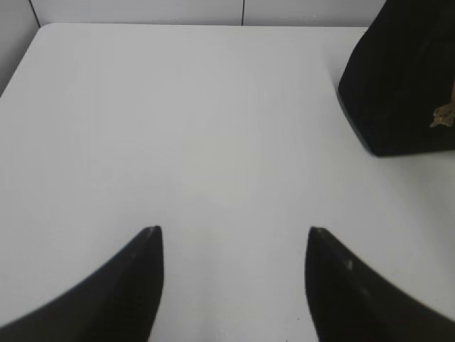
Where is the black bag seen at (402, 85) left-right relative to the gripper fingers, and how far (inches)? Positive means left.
-6.9

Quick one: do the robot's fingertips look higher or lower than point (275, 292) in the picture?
higher

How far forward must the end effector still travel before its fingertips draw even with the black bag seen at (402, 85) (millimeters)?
264

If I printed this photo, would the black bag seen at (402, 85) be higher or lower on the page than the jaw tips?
higher

